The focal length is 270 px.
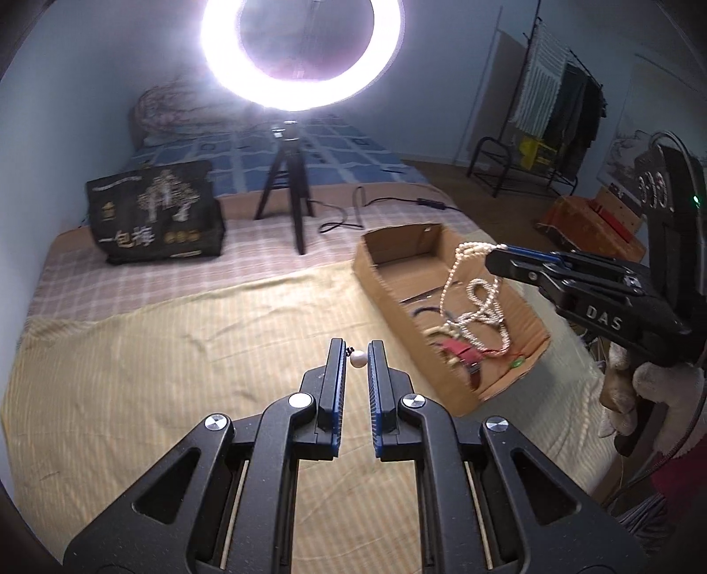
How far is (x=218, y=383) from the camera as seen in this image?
9.64 inches

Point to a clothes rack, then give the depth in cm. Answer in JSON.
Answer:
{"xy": [553, 110], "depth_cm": 141.3}

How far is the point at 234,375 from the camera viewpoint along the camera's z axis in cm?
25.7

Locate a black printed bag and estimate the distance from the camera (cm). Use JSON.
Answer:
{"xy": [153, 213], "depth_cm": 30.4}

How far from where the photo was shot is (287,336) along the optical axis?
30.5cm

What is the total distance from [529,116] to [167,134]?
2179 millimetres

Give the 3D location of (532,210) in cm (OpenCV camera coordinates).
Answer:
(136.5, -53.0, 172.7)

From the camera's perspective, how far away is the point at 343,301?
355 millimetres

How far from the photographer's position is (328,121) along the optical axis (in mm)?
1198

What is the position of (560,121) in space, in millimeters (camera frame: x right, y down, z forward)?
(1673, -1282, 1451)

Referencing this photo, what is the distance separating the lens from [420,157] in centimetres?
191.2

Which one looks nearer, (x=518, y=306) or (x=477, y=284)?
(x=518, y=306)

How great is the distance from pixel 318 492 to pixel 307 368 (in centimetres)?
13.3

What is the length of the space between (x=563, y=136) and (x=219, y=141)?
2435 mm

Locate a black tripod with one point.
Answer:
(286, 184)

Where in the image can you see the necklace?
[476,300]

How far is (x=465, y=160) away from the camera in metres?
2.05

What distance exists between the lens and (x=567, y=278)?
0.376ft

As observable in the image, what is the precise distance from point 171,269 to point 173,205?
0.09m

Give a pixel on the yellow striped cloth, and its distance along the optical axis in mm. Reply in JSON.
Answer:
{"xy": [176, 352], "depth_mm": 255}

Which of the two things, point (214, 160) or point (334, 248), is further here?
point (214, 160)

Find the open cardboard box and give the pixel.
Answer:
(389, 282)

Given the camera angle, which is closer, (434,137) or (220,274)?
(220,274)
